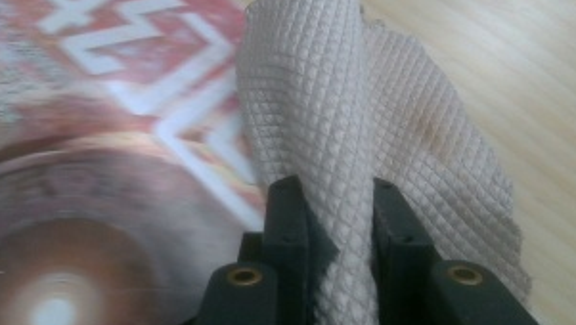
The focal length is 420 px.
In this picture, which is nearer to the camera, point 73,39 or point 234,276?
point 234,276

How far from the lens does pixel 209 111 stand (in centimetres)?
12.9

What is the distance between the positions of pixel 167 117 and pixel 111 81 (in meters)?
0.022

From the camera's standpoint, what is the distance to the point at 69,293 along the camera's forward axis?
102 millimetres

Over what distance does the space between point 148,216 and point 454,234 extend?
7.9 centimetres

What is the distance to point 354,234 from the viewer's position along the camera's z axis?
0.081 m

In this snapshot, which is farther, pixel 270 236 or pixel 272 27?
pixel 272 27

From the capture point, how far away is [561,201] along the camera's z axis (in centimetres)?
13.5

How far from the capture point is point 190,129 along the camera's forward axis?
0.411 ft

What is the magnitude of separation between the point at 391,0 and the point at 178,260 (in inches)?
5.05

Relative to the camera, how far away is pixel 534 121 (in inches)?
5.85

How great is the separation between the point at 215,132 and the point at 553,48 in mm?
138

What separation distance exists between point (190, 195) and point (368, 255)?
5.7 centimetres

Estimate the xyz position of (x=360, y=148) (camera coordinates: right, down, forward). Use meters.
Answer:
(0.015, -0.003, 0.089)

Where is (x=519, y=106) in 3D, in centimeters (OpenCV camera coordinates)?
(8.4, -2.0, 15.1)

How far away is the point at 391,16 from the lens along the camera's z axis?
0.537 feet

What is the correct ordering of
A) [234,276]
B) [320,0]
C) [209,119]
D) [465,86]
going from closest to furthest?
1. [234,276]
2. [320,0]
3. [209,119]
4. [465,86]

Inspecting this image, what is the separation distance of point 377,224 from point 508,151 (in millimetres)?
85

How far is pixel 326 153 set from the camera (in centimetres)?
8.7

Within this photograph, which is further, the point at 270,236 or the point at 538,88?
the point at 538,88

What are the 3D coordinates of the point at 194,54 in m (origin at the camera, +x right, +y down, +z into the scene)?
(-0.031, -0.035, 0.138)

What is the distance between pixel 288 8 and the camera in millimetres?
101

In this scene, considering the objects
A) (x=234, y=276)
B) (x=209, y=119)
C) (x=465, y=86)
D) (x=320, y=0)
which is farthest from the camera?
(x=465, y=86)
